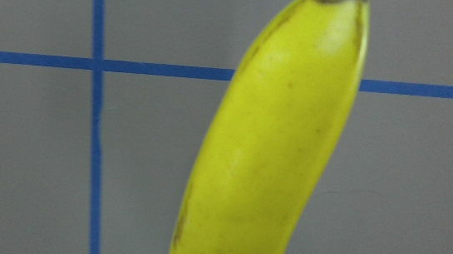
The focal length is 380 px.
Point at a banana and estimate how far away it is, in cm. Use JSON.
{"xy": [278, 124], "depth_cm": 10.4}
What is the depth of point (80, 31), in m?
0.335
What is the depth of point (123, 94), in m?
0.338
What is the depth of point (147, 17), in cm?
32.8
